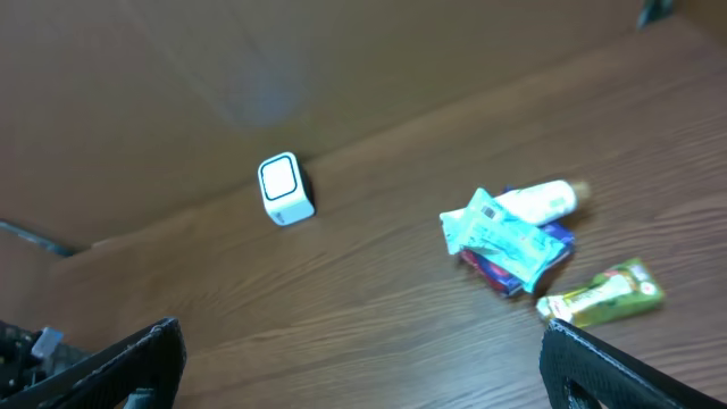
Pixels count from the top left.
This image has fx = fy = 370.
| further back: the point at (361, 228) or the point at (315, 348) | point at (361, 228) |
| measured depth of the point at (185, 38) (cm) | 59.9 |
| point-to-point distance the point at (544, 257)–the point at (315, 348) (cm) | 37.9 |
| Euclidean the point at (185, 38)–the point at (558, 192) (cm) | 62.6 |
